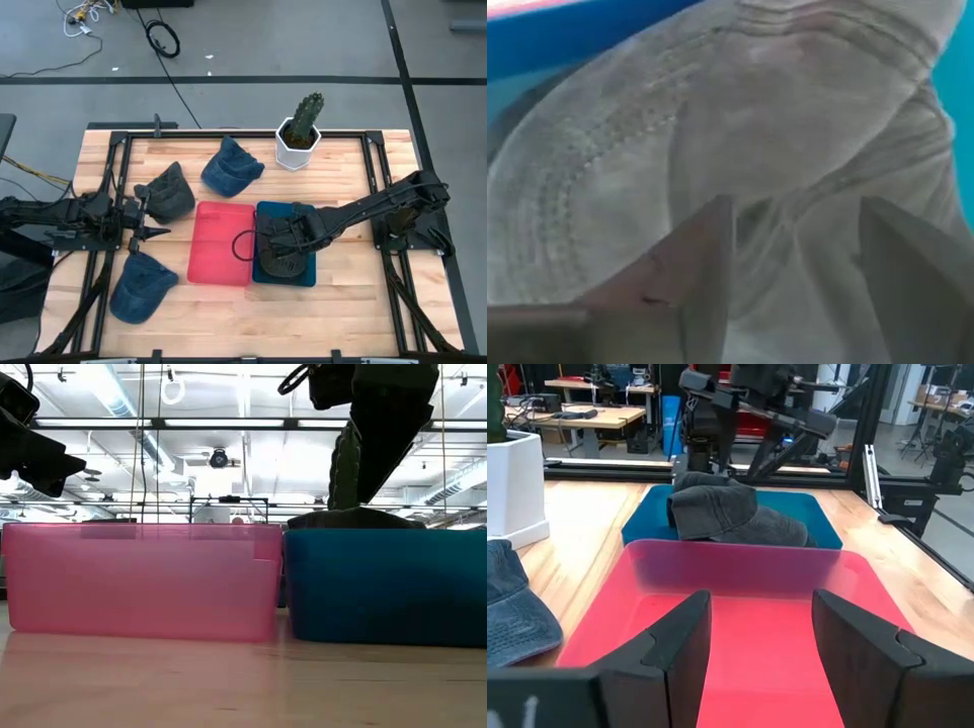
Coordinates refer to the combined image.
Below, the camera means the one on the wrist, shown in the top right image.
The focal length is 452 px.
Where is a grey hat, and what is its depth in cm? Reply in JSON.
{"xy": [733, 148], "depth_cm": 13.7}
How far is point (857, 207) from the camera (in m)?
0.149
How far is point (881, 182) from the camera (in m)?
0.151
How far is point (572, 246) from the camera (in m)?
0.165
